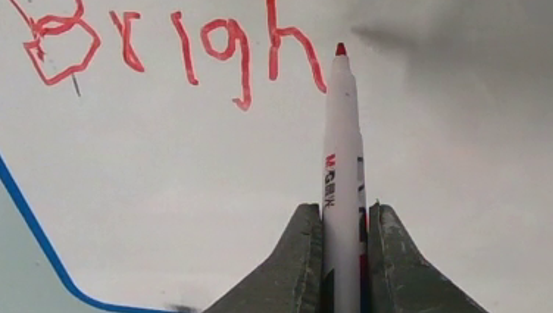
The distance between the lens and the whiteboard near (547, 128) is 7.3 inches.
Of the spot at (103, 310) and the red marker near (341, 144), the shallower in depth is the red marker near (341, 144).
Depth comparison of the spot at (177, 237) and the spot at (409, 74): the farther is the spot at (177, 237).
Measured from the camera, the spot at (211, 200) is 9.8 inches away.
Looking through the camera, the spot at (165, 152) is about 9.3 inches away.
